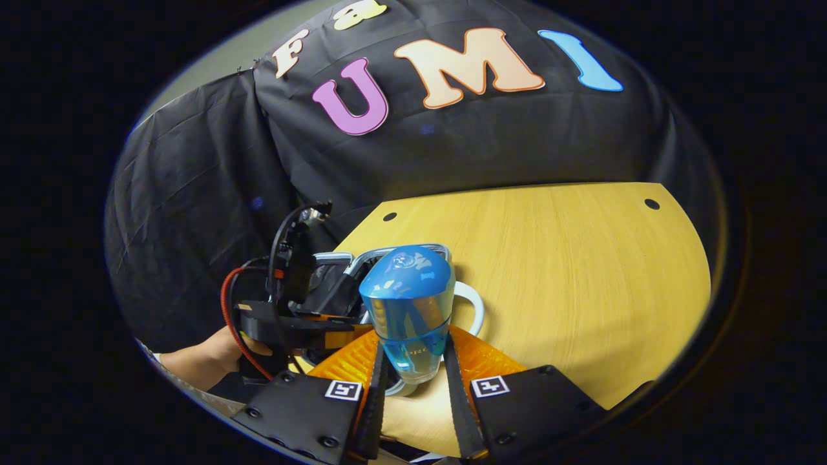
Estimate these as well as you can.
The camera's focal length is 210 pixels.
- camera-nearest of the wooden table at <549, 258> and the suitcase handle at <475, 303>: suitcase handle
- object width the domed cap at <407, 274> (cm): 4
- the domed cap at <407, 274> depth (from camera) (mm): 83
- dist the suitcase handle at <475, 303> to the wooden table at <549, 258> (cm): 20
